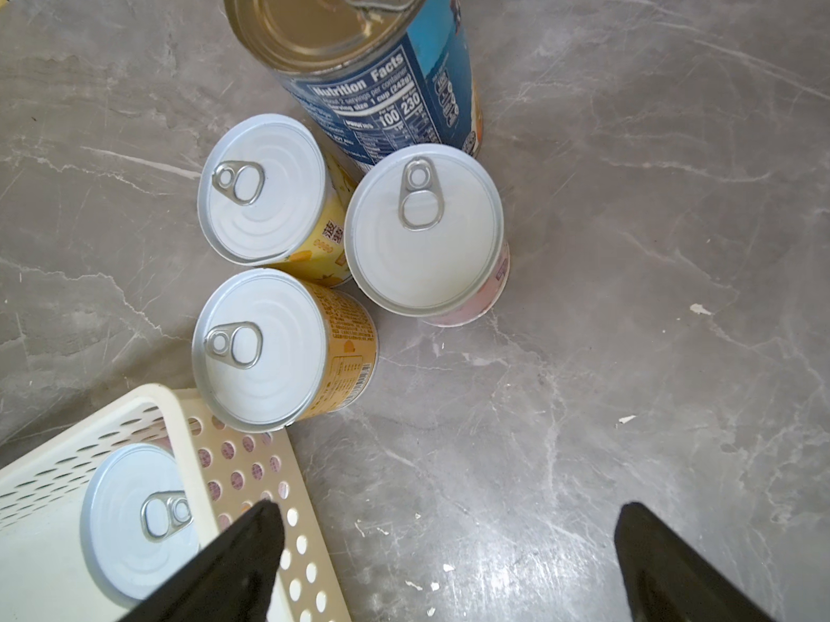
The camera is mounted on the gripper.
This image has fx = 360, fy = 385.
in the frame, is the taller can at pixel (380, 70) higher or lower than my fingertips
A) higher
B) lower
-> A
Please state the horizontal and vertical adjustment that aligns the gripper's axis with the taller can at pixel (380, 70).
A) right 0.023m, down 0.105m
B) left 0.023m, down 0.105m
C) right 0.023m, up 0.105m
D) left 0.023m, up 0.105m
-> D
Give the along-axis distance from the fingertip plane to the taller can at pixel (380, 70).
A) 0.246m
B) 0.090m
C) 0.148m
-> B
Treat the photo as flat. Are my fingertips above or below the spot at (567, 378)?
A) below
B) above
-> A
